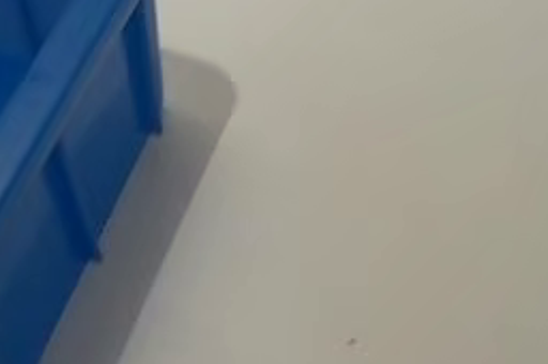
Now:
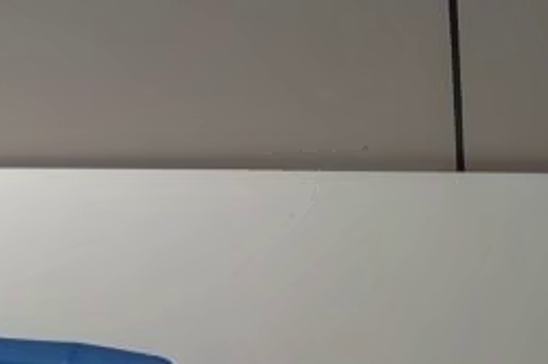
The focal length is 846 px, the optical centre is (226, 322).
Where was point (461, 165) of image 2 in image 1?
out of view
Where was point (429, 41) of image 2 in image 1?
out of view
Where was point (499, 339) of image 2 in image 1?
out of view
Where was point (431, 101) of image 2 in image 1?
out of view
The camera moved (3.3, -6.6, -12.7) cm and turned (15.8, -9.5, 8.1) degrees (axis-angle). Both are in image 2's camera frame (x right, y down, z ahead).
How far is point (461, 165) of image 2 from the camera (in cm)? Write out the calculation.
Same point in image 1: out of view, so can't triangulate
Depth by eye ≈ 51.1 cm
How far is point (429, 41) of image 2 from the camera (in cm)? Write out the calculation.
Same point in image 1: out of view, so can't triangulate
Depth by eye ≈ 45.8 cm
